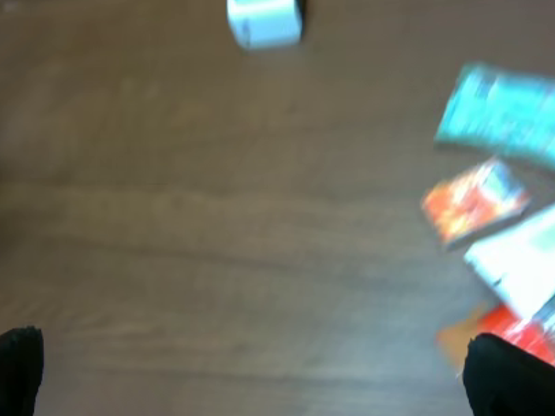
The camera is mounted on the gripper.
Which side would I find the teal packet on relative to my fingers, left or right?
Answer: right
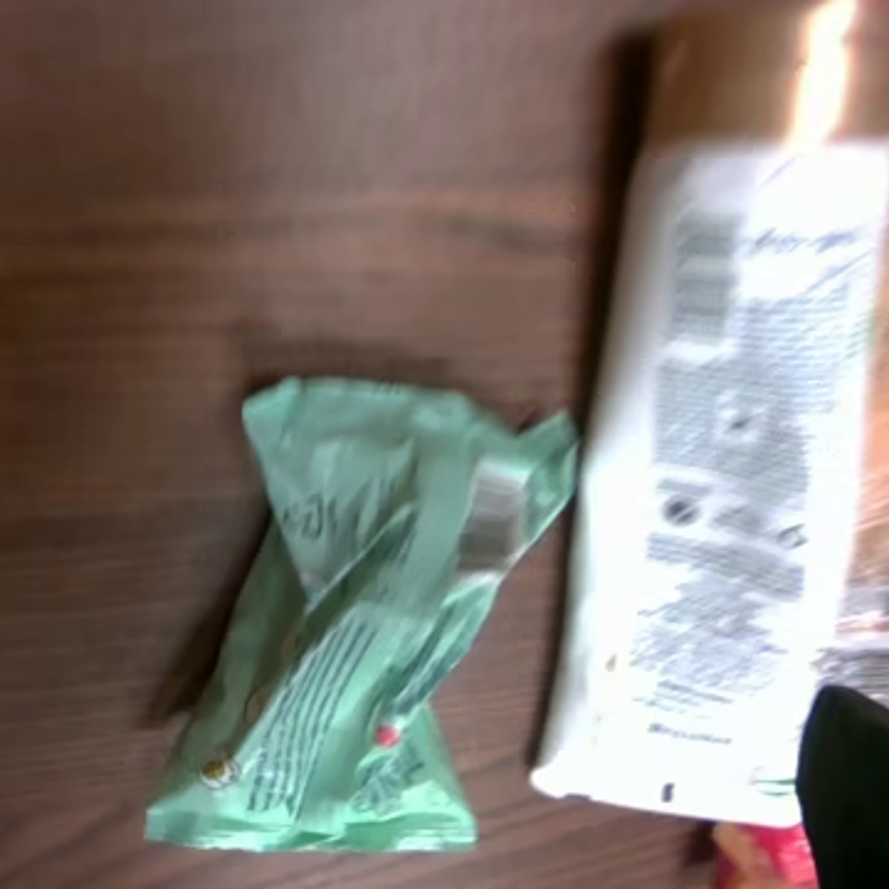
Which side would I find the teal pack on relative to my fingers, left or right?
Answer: right
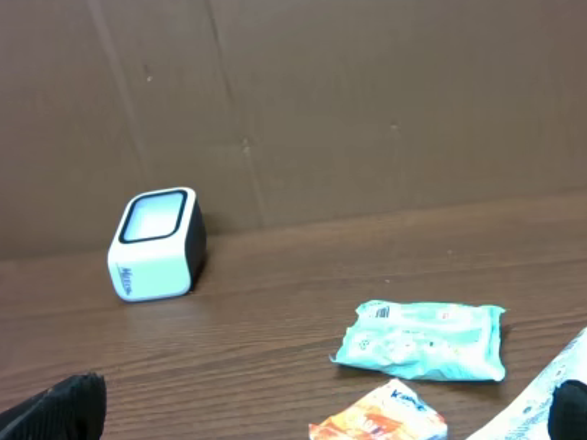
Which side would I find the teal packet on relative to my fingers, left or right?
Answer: right
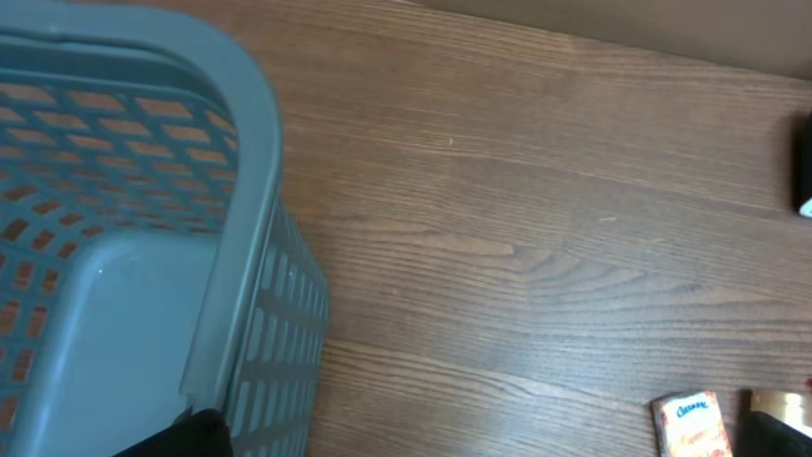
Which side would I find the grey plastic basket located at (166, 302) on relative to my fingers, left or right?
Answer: left
